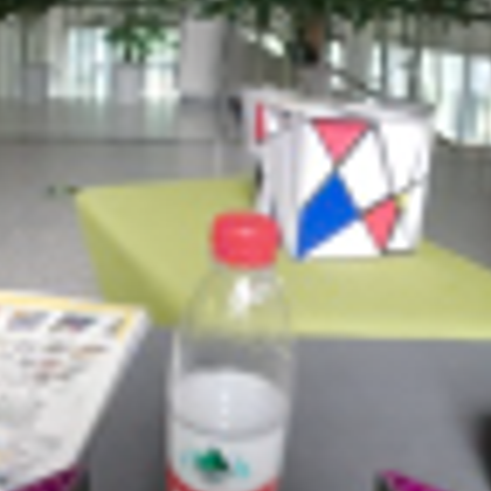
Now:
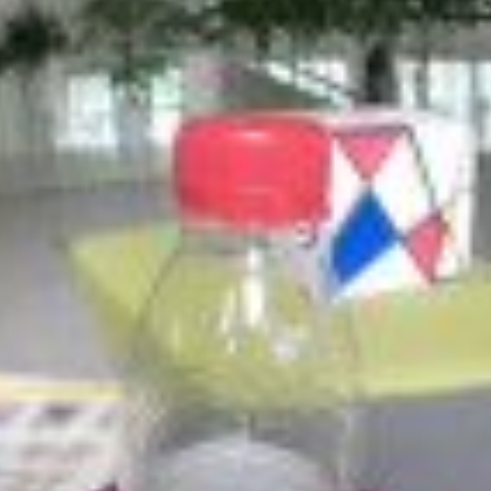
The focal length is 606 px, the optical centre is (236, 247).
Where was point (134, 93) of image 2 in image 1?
[130, 50]
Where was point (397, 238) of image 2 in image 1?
[357, 214]
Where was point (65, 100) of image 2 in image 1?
[63, 50]
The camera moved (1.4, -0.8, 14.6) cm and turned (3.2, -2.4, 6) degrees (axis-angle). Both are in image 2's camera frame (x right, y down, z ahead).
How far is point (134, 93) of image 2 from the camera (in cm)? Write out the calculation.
In image 1: (130, 50)
Lens distortion: too large to triangulate
Depth ≈ 585.1 cm
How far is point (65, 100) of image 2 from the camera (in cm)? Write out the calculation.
In image 1: (63, 50)
Lens distortion: too large to triangulate
Depth ≈ 645.5 cm
